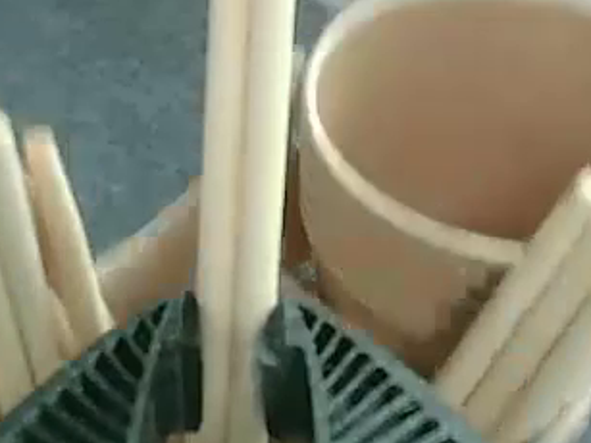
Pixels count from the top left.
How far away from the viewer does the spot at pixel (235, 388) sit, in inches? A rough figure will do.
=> Looks like 5 inches.
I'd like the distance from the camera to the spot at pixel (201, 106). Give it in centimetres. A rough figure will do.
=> Roughly 45 centimetres.
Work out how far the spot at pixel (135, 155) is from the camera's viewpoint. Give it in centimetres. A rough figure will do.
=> Roughly 42 centimetres.
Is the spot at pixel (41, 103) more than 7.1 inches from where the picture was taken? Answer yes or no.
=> yes
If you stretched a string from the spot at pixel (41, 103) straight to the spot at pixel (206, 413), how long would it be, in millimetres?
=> About 348 millimetres apart.
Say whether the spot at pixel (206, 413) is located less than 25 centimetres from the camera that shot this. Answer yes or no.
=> yes
